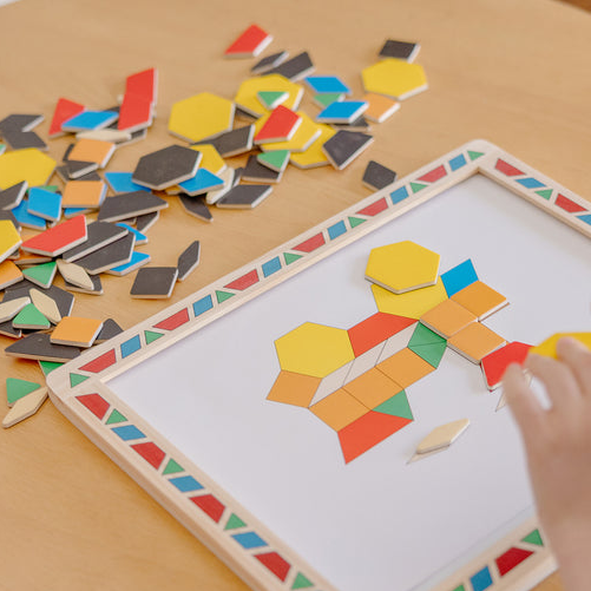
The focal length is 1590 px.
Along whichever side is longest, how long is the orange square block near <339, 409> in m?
About 0.031 metres
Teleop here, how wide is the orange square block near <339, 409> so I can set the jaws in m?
About 0.022 metres
